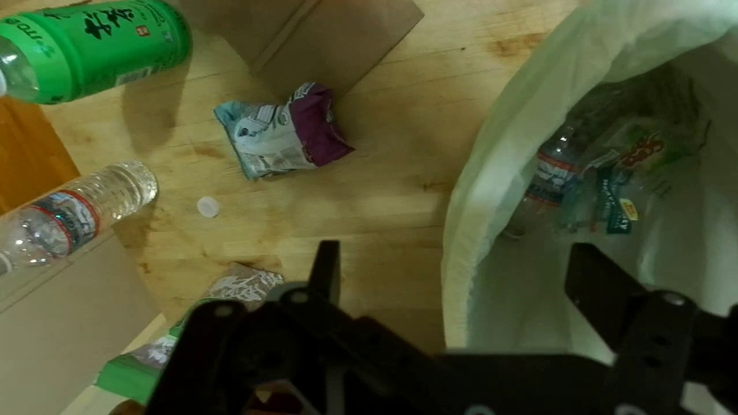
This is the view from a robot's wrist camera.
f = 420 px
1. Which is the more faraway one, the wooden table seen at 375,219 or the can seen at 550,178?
wooden table
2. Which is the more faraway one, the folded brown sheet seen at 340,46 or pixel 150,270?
pixel 150,270
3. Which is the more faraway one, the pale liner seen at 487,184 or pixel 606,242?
pixel 606,242
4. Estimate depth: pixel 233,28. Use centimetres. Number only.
41.1
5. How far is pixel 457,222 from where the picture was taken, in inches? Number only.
9.0
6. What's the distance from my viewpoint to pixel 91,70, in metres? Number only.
0.331
